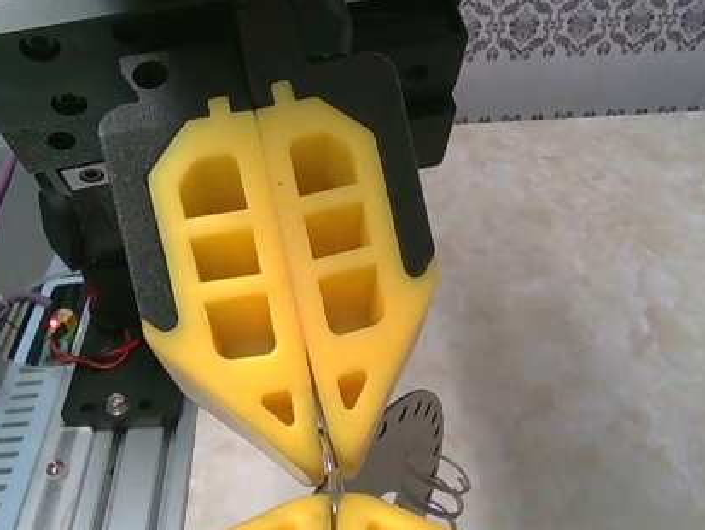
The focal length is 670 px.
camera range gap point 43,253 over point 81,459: 147mm
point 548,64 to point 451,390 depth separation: 302mm
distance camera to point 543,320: 462mm
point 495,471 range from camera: 371mm
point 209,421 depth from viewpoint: 398mm
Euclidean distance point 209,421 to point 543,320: 232mm
